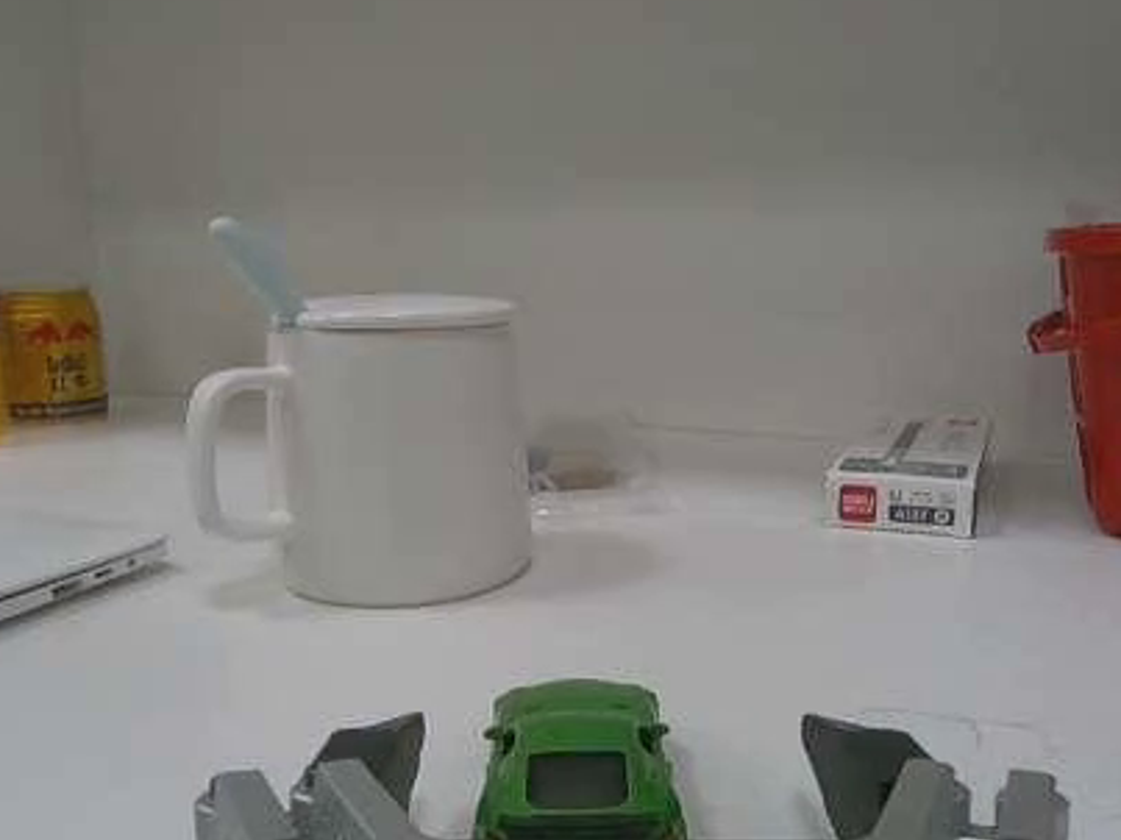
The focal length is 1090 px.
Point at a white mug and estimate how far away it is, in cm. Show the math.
Pixel: (379, 449)
Edge pixels: (191, 466), (523, 438)
Apparent span = sqrt((523 - 191)**2 + (466 - 438)**2) = 333 px
True span ~ 10.8 cm
Distance from the camera = focal length * true span / apparent span = 1090 * 10.8 / 333 = 35.4 cm
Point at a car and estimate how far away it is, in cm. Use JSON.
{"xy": [579, 760], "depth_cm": 20.5}
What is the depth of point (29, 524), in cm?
42.9
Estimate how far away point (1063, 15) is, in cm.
51.8
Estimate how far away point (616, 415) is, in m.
0.667
